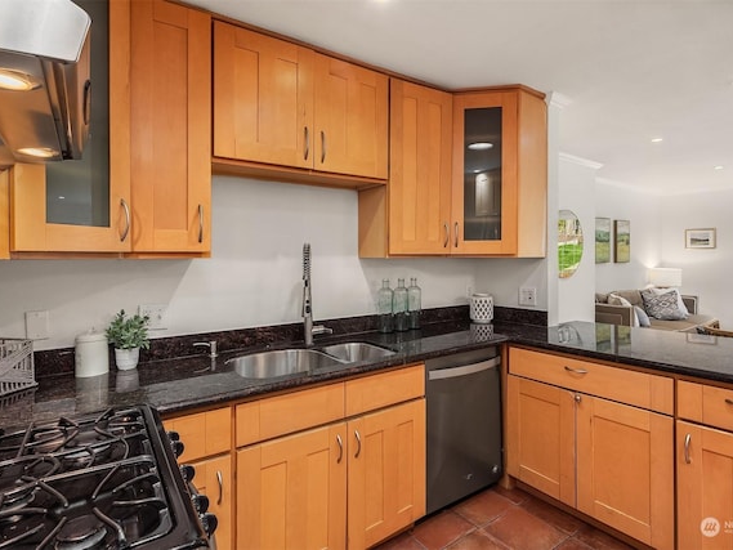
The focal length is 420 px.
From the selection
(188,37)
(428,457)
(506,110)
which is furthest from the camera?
(506,110)

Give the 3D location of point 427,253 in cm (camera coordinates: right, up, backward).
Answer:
(36, 13, -241)

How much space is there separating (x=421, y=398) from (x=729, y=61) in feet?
7.53

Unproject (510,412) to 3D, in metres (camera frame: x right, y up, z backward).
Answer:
(0.81, -0.77, -2.29)

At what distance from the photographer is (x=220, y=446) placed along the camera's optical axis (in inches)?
56.2

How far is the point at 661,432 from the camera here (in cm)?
167

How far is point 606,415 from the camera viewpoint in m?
1.86

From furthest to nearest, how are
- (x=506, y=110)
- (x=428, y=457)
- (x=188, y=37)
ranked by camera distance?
1. (x=506, y=110)
2. (x=428, y=457)
3. (x=188, y=37)

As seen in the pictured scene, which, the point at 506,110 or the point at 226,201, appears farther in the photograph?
the point at 506,110

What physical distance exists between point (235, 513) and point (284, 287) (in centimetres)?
108

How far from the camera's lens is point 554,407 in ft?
6.80

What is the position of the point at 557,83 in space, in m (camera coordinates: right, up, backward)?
(1.11, 1.11, -2.36)

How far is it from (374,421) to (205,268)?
1.06 metres

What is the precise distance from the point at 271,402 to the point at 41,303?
99cm

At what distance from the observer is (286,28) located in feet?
6.07

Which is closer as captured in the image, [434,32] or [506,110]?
[434,32]

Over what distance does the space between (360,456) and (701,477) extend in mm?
1342

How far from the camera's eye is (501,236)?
8.04 feet

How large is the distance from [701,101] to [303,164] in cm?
257

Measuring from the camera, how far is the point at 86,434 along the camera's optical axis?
1.10 m

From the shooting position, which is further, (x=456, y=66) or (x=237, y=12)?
(x=456, y=66)

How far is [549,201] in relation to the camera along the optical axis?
102 inches

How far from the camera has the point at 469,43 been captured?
1951 mm
